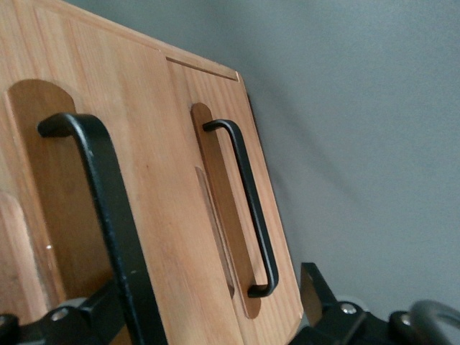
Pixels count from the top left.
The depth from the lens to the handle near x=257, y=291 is 24 cm.
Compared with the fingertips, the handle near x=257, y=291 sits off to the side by 3 cm right.
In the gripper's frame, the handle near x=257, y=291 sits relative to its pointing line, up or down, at 6 cm down.
